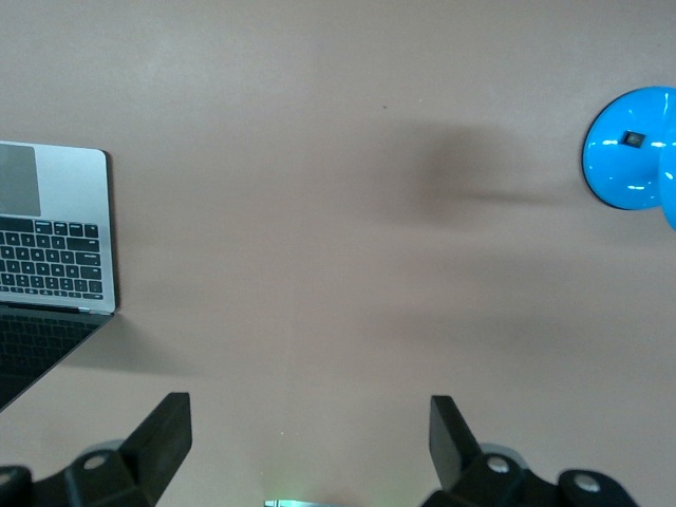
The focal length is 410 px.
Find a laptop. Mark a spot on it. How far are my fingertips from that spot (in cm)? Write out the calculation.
Where the fingertips would meet: at (313, 404), depth ≈ 16.4 cm
Laptop: at (57, 263), depth ≈ 51.9 cm
Ahead = object depth − fingertip depth = 51.9 − 16.4 = 35.5 cm
Right of the fingertips ≈ -35.2 cm
Down from the fingertips ≈ -4.9 cm
Distance = √(ahead² + right² + down²) = √(35.5² + (-35.2)² + (-4.9)²) = 50.2 cm
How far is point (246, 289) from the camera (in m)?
0.533
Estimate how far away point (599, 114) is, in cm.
47.2
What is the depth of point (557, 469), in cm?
60.1
